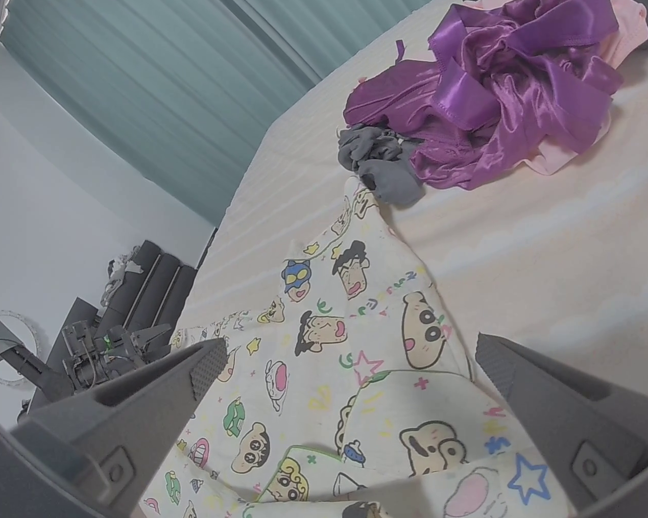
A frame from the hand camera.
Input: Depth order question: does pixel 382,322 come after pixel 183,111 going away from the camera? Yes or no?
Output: No
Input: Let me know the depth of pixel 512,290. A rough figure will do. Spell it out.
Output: One hundred forty-nine millimetres
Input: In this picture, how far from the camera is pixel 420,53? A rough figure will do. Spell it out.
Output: Four hundred thirty-five millimetres
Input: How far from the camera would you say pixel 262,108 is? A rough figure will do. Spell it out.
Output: One thousand four hundred fifty-four millimetres
